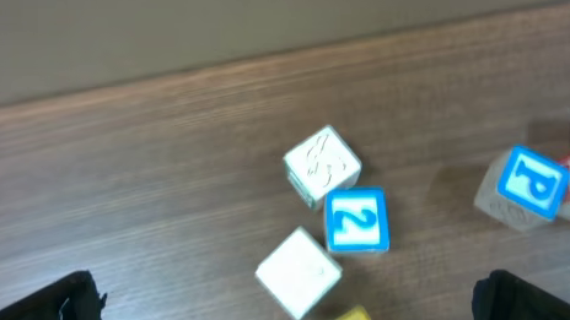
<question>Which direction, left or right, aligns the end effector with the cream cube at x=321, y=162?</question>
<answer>Right for the cream cube at x=321, y=162.</answer>
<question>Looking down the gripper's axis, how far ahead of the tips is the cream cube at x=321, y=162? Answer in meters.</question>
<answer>Estimated 0.119 meters.</answer>
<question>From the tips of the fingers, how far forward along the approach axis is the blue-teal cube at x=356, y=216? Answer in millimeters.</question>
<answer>Around 95 millimeters to go.</answer>
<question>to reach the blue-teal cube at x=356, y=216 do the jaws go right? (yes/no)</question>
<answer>Yes</answer>
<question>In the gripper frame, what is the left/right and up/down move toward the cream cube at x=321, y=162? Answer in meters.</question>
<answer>It's 0.016 meters right and 0.027 meters down in the gripper's frame.</answer>
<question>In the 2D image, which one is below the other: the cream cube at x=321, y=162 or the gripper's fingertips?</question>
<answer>In the 2D image, the gripper's fingertips are below the cream cube at x=321, y=162.</answer>
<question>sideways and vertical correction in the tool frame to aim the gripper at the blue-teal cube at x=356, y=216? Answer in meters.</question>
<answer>Go 0.033 meters right and 0.045 meters down.</answer>
